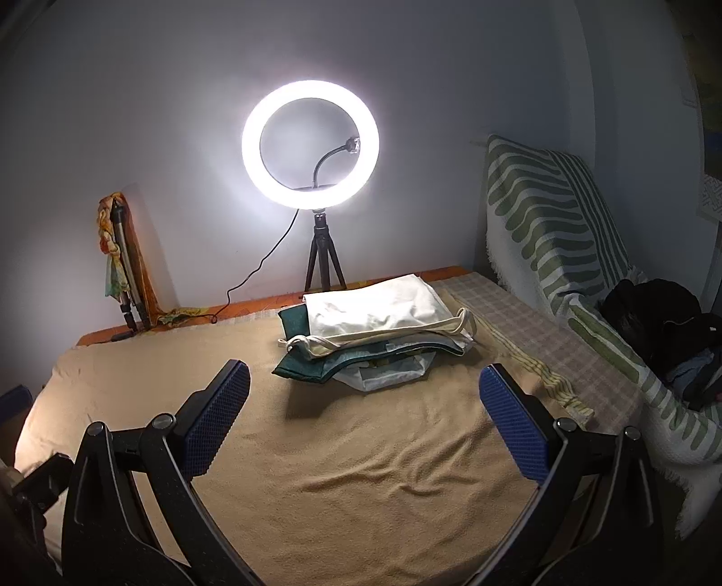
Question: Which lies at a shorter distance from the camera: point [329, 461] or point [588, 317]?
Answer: It's point [329, 461].

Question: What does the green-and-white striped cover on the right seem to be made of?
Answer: Woven fabric

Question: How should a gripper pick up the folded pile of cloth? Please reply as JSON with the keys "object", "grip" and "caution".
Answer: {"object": "folded pile of cloth", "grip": "close the jaws gently around the whole stack from both sides", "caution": "keep it level so the layers don't slide apart, and watch for the loose straps catching"}

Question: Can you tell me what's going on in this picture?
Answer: A robot gripper with two open jaws faces a cloth-covered surface holding a stack of folded fabric, with a lit ring light on a small tripod behind it and a striped cloth draped at the right.

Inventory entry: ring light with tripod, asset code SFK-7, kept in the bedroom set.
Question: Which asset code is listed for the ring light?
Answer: The ring light's asset code is SFK-7.

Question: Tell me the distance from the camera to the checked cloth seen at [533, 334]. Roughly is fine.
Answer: Roughly 476 mm from the viewpoint.

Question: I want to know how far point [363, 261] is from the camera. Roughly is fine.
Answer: It's 709 mm away.

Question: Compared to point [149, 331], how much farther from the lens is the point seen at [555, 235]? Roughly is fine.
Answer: By about 75 mm.

